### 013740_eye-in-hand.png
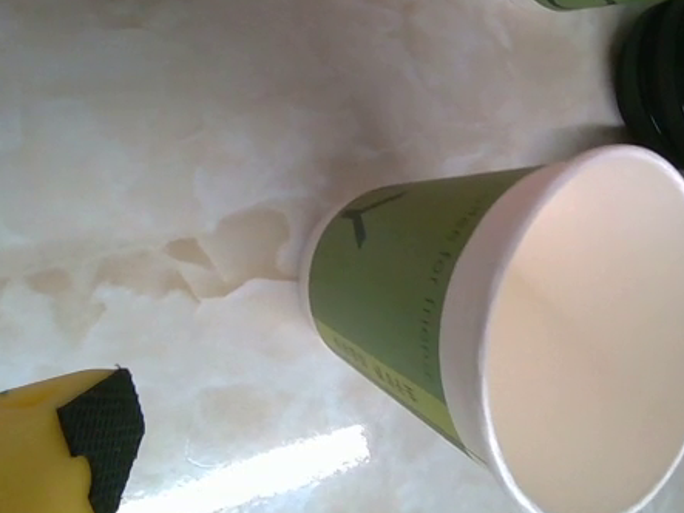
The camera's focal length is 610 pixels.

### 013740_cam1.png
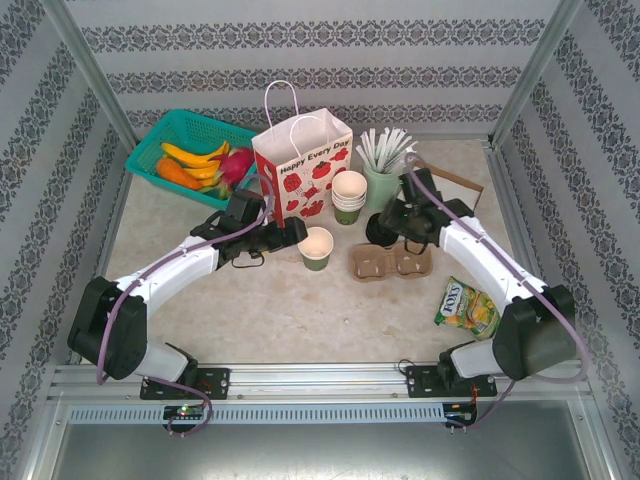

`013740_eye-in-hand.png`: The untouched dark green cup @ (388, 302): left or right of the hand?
Left.
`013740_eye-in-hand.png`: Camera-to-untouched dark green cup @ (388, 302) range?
~14.9 centimetres.
